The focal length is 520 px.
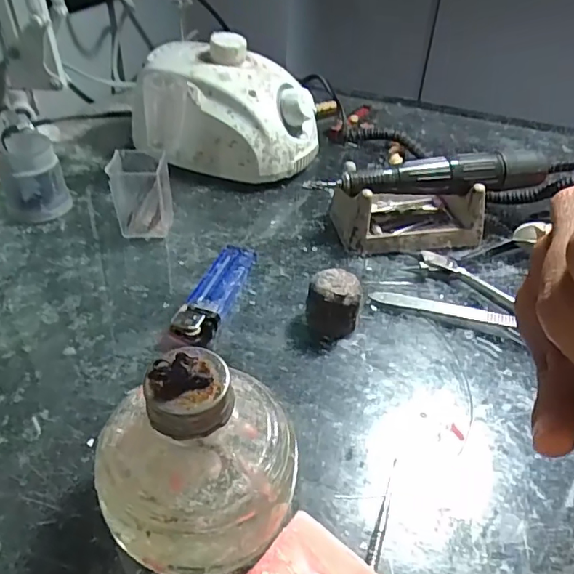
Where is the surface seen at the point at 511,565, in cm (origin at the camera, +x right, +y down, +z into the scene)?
(8.9, 11.1, 20.8)

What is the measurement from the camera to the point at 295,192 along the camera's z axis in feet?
1.414

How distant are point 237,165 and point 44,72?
0.181m

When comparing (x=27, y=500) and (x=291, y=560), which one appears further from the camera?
(x=27, y=500)

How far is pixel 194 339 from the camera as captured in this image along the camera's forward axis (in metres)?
0.287

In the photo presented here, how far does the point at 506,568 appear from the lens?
0.679ft

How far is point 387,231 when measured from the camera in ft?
1.211

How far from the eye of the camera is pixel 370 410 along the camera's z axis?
0.262 metres

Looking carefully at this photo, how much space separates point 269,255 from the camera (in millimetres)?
358

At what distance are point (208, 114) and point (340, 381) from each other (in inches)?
9.48

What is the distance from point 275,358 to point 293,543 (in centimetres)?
10.6

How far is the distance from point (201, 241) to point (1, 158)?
0.469 ft

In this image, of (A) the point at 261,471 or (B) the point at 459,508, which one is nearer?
(A) the point at 261,471

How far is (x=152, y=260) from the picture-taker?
34.8cm

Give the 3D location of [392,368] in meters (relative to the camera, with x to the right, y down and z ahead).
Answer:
(0.058, 0.044, 0.285)

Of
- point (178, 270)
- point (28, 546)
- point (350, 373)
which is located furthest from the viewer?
point (178, 270)

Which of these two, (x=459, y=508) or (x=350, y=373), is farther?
(x=350, y=373)

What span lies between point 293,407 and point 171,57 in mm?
308

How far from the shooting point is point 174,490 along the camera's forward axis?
0.175 metres

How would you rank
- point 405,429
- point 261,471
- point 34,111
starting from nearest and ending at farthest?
point 261,471 < point 405,429 < point 34,111

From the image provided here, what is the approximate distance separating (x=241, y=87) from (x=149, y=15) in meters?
0.303

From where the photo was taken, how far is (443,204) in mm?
394

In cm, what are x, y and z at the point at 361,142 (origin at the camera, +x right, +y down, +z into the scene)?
(7.1, -13.9, 49.9)
